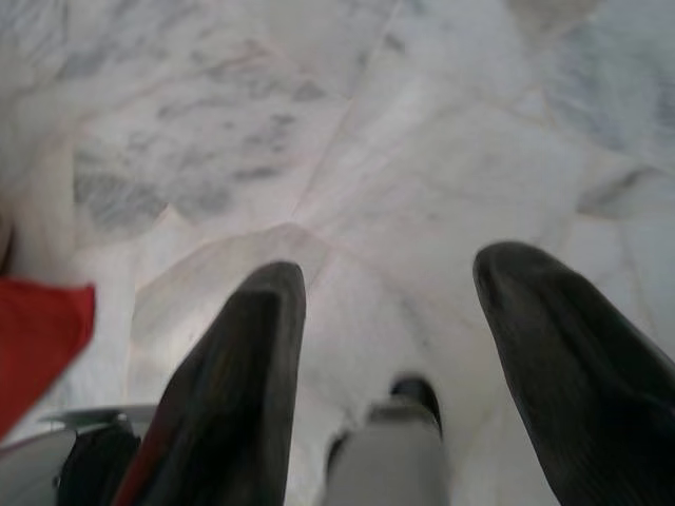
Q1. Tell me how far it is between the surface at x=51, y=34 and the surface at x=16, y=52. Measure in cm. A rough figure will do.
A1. 8cm.

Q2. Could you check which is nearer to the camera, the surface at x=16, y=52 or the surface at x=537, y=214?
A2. The surface at x=537, y=214.

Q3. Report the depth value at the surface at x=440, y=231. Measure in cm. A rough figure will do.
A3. 65cm.

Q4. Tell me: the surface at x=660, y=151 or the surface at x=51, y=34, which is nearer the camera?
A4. The surface at x=660, y=151.

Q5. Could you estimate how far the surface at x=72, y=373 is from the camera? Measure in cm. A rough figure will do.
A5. 74cm.

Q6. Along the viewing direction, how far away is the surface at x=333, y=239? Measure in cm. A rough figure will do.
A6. 68cm.

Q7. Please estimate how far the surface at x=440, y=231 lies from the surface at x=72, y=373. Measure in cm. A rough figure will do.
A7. 67cm.

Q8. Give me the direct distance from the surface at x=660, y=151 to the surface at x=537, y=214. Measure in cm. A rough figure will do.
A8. 19cm.

